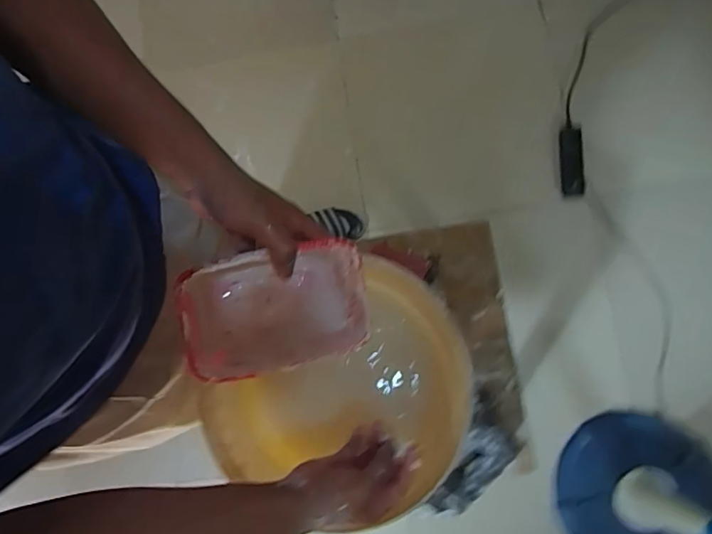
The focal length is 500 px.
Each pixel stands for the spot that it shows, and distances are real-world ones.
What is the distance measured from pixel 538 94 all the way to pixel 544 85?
3.0cm

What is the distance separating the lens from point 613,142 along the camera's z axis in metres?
1.463

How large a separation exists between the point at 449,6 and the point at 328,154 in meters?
0.569

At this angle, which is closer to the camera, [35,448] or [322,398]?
[35,448]

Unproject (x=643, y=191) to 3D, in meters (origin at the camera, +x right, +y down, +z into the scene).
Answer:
(0.809, -0.213, 1.464)

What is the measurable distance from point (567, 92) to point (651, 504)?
106.1 centimetres

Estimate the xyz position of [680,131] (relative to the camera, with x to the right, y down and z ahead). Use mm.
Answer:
(904, -380, 1455)

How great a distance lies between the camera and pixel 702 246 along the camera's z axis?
141.2 centimetres

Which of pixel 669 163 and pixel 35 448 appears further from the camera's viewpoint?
pixel 669 163

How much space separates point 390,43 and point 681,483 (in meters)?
1.381

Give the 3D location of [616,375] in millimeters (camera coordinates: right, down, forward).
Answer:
(684, 288, 1357)

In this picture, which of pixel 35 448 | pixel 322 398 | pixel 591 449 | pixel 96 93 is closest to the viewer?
pixel 96 93

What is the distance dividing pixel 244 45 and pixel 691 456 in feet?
5.402

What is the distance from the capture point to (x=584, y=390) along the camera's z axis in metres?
1.358

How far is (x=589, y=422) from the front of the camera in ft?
4.338

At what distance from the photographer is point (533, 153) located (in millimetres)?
1425

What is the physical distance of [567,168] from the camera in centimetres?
139.9

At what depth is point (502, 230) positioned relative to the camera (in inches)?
54.43

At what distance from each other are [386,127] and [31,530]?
1338mm

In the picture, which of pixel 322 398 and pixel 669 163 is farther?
pixel 669 163

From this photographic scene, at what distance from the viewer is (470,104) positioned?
58.20 inches

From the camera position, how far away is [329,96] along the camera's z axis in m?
1.526

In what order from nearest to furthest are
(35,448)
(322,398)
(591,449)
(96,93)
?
1. (96,93)
2. (35,448)
3. (322,398)
4. (591,449)
